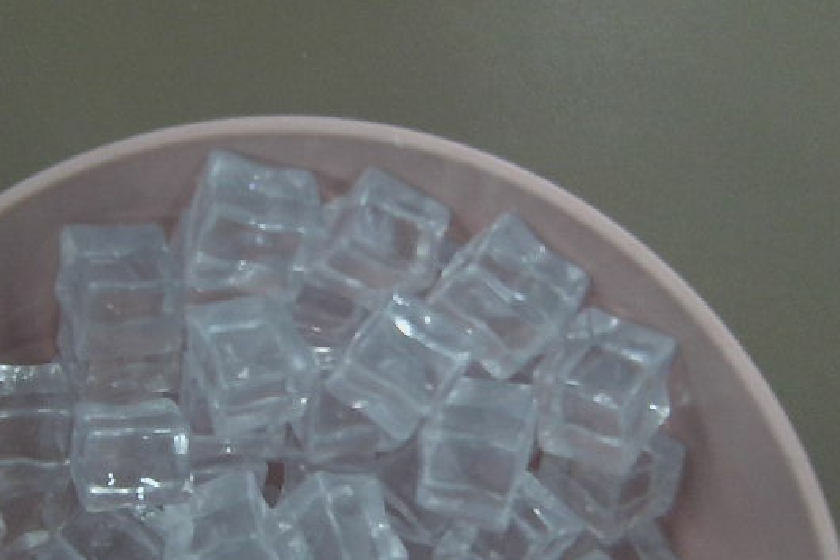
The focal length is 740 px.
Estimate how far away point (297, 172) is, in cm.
15.7
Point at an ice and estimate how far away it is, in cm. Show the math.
Pixel: (477, 438)
Endpoints: (451, 518), (494, 383)
Size in the image = sqrt((494 - 451)^2 + (518 - 383)^2) = 142 px
Actual size: about 3.1 cm
Distance = focal length * actual size / size in the image = 740 * 3.1 / 142 = 16.2 cm
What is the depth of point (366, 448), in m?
0.168
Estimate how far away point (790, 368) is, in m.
0.226
